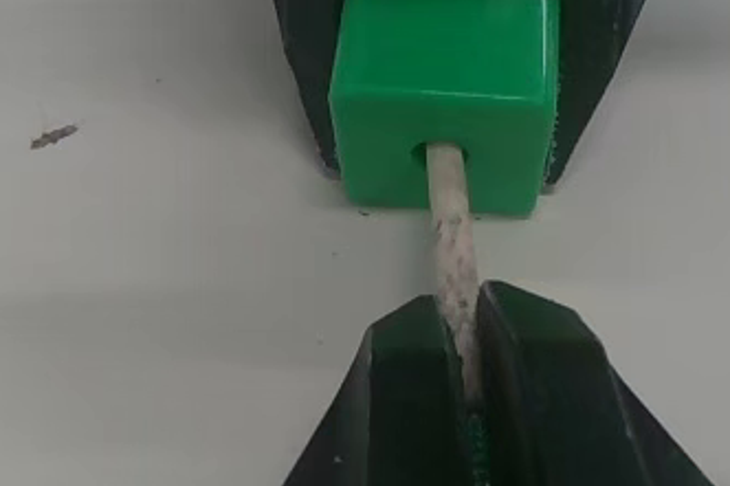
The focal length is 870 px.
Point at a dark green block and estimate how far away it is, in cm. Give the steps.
Pixel: (445, 69)
Edge pixels: (335, 64), (556, 78)
Span in pixels = √((556 − 335)² + (78 − 64)²) = 221 px
Physical span ≈ 2.7 cm
Distance from the camera = focal length × physical span / span in pixels = 870 × 2.7 / 221 = 10.6 cm
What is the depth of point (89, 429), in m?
0.111
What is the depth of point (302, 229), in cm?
12.5
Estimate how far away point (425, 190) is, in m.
0.122
